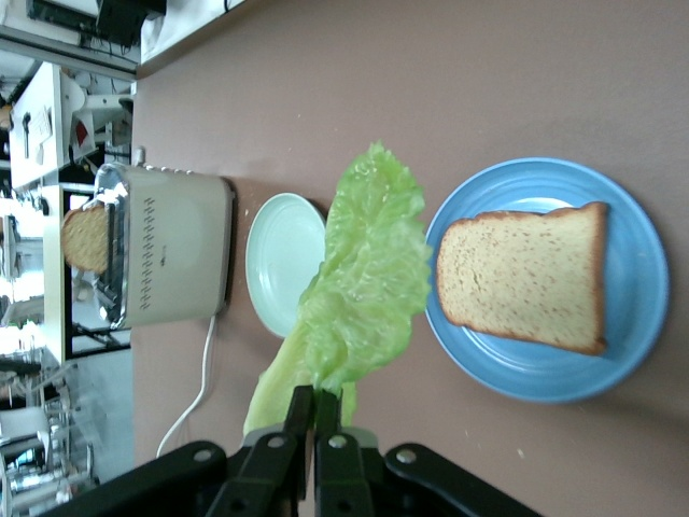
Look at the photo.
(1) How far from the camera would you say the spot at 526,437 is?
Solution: 0.369 m
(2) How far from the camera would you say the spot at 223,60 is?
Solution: 0.727 m
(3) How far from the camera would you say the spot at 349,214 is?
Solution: 0.160 m
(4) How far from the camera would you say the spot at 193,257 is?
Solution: 0.665 m
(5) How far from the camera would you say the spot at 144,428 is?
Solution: 1.066 m
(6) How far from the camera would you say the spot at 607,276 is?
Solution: 0.309 m
